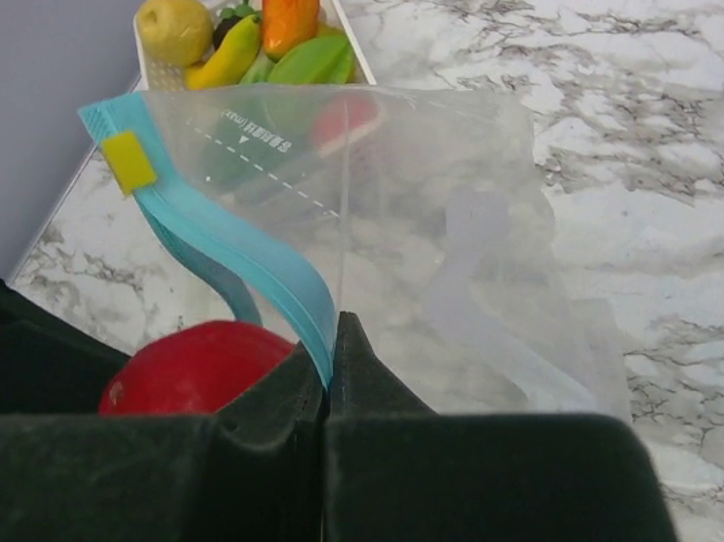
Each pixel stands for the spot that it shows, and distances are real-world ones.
### distance the spot at 661,124 and the spot at 695,10
~11.6cm

### distance the spot at 330,3 and the spot at 700,127
~33.3cm

### distance the spot at 81,335 and the spot at 562,35
~46.7cm

